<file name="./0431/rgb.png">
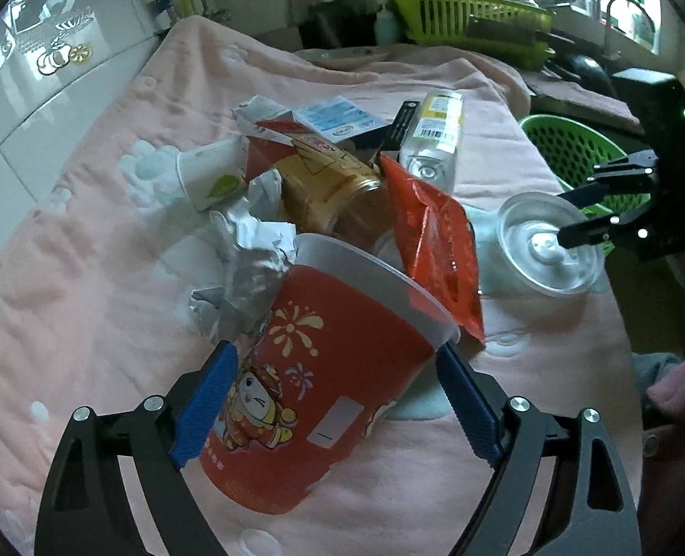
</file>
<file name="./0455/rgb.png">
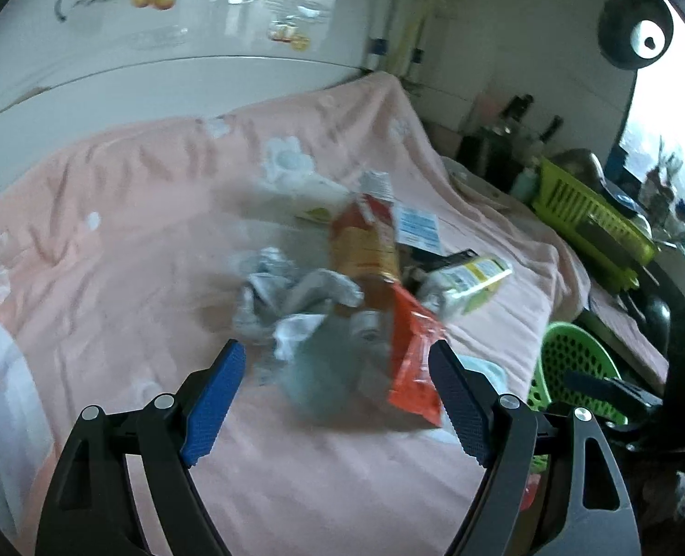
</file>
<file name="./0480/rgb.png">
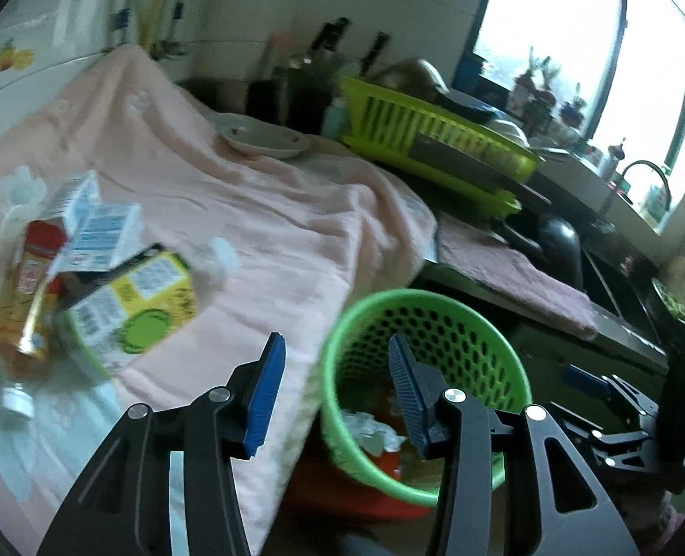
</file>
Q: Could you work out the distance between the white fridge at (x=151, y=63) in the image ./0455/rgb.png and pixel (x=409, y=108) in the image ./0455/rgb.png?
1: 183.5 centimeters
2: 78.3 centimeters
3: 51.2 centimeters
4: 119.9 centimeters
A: 3
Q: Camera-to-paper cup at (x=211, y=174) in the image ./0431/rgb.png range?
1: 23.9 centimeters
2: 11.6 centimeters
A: 1
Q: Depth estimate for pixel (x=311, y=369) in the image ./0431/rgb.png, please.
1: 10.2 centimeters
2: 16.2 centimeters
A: 1
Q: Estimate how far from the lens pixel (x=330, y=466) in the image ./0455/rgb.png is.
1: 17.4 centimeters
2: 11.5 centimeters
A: 1
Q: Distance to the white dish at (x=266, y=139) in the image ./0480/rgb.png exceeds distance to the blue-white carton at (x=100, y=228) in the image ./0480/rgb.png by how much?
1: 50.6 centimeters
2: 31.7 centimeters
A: 2
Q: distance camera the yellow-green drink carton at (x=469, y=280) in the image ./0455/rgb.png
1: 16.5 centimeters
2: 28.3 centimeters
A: 2
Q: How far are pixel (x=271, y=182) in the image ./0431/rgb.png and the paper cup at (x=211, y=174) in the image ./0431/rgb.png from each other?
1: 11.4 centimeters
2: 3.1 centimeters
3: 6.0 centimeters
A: 1
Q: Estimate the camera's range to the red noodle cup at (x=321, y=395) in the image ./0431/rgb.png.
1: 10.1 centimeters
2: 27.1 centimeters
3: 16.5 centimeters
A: 1
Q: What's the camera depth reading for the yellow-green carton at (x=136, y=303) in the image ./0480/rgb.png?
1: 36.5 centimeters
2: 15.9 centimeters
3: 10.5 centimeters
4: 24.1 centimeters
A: 2
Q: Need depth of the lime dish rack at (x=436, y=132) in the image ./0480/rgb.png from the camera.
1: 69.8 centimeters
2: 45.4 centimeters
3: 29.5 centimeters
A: 2
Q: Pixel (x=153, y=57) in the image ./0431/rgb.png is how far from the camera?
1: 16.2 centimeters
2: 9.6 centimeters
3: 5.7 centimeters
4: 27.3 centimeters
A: 4
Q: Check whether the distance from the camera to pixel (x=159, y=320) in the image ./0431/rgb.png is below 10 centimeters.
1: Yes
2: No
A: 2
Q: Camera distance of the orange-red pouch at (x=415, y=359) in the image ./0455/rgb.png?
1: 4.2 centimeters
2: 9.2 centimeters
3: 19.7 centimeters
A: 3
